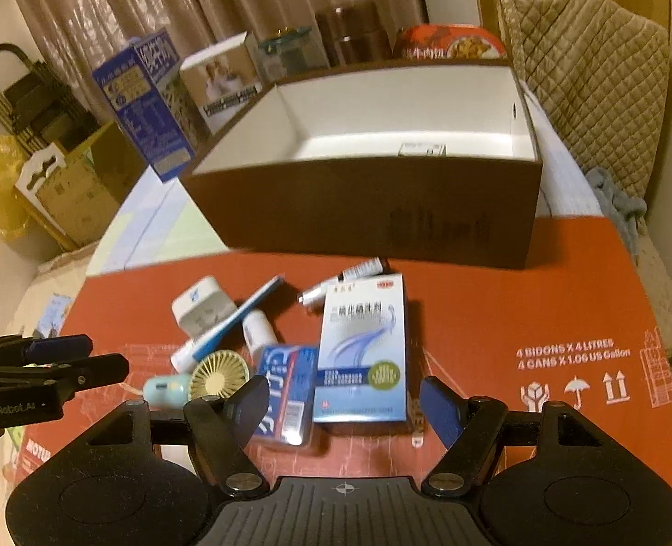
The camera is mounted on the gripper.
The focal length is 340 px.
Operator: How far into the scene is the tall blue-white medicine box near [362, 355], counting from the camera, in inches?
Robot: 9.3
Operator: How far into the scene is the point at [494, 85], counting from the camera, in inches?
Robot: 14.1
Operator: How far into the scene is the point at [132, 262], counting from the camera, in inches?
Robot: 18.7
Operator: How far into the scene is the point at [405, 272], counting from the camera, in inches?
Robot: 12.6
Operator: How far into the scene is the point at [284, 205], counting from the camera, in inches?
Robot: 12.5
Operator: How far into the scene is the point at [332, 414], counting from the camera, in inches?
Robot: 8.4
